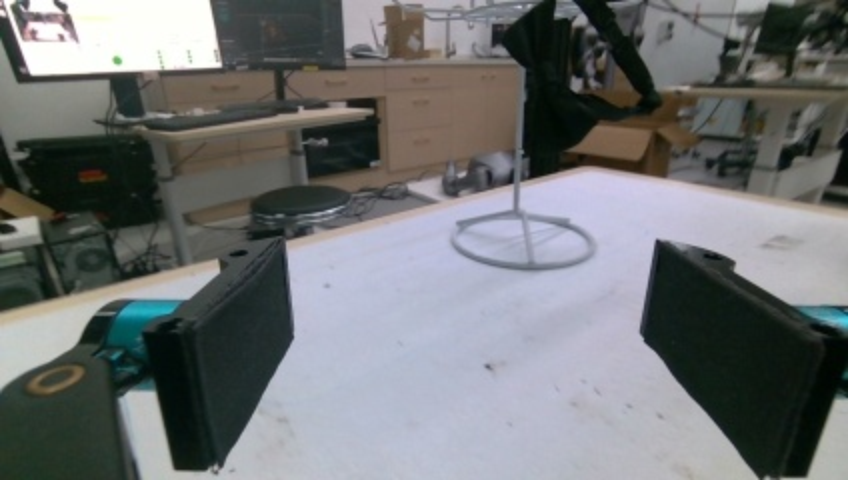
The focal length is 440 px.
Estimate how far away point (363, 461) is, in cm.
19.2
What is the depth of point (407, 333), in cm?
28.5
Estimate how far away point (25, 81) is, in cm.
120.1
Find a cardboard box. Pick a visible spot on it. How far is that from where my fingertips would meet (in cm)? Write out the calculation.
Where the fingertips would meet: at (461, 268), depth ~ 11.4 cm
Cardboard box: at (405, 23), depth ~ 299.5 cm
Ahead = object depth - fingertip depth = 299.5 - 11.4 = 288.1 cm
Right of the fingertips ~ -14.3 cm
Down from the fingertips ~ -151.2 cm
Straight-line distance = sqrt(ahead**2 + right**2 + down**2) = sqrt(288.1**2 + (-14.3)**2 + (-151.2)**2) = 325.7 cm
